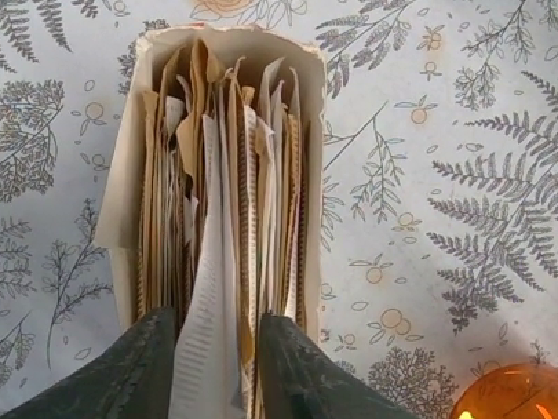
Query: Depth estimate for the surface at [188, 240], please. Measure in centimeters. Answer in a sentence.
Result: In camera coordinates, the surface at [188, 240] has a depth of 17.6 cm.
Query: What is the depth value of the surface at [447, 197]? Measure in centimeters. Answer in a sentence.
Result: The surface at [447, 197] has a depth from the camera of 32.5 cm.
Query: Find the depth of the surface at [128, 306]. Measure in centimeters. Answer in a sentence.
Result: The surface at [128, 306] lies at roughly 18.2 cm from the camera.
Query: Relative to the camera, is the surface at [500, 331] farther off than the surface at [178, 182]?
Result: Yes.
Query: From the camera, how far is the surface at [2, 105]? Measure in centimeters. Answer in a sentence.
Result: Relative to the camera, the surface at [2, 105] sits at a depth of 29.8 cm.
